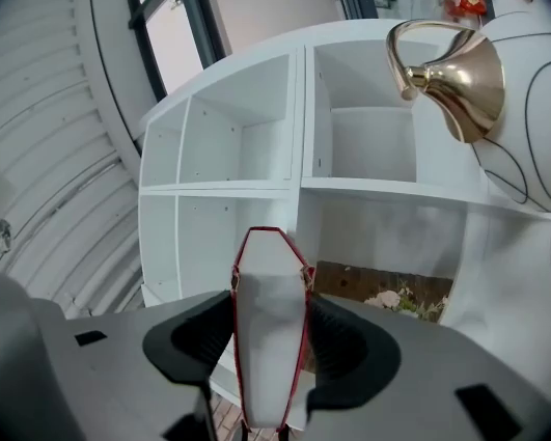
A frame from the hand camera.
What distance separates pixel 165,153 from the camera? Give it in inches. 22.3 inches
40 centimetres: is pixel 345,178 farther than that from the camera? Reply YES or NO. NO
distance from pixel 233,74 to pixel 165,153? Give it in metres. 0.481 metres
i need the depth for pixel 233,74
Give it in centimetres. 28.1 centimetres
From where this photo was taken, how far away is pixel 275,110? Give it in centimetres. 44.1 centimetres
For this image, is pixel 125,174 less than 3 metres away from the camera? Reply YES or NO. YES
